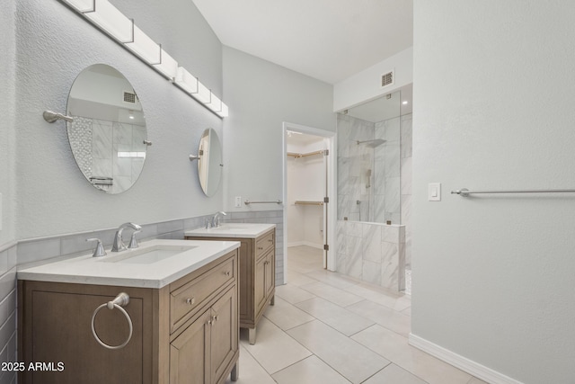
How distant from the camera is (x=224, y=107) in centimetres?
264

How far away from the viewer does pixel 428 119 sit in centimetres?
182

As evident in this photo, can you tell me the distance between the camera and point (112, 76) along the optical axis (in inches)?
51.5

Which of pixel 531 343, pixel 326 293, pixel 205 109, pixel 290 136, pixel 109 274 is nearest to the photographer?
pixel 109 274

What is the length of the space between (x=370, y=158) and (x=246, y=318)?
2557 mm

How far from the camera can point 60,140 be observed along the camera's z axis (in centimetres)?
106

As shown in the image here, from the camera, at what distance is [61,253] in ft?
3.45

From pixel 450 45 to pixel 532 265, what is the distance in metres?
1.45

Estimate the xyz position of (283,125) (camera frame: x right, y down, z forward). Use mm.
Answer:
(-52, -847, 3180)

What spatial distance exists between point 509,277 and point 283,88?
288cm

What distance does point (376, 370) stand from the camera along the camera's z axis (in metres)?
1.60

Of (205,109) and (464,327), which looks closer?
(464,327)

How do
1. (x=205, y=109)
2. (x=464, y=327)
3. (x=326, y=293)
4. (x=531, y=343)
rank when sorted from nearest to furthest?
(x=531, y=343) < (x=464, y=327) < (x=205, y=109) < (x=326, y=293)

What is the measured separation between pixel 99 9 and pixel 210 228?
1.59 meters

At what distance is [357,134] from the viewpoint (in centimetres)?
361

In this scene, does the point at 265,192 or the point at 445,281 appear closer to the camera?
the point at 445,281

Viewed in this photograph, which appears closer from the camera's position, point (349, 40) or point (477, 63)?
point (477, 63)

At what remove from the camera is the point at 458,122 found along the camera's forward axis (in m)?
1.66

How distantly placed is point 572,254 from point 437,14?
1681 millimetres

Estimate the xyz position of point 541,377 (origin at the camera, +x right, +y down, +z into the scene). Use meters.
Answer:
(1.35, 0.98, 1.32)

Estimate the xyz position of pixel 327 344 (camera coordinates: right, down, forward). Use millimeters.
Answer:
(301, 1150, 1880)

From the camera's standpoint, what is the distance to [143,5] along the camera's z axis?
1541 millimetres

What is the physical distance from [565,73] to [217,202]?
2.63 meters
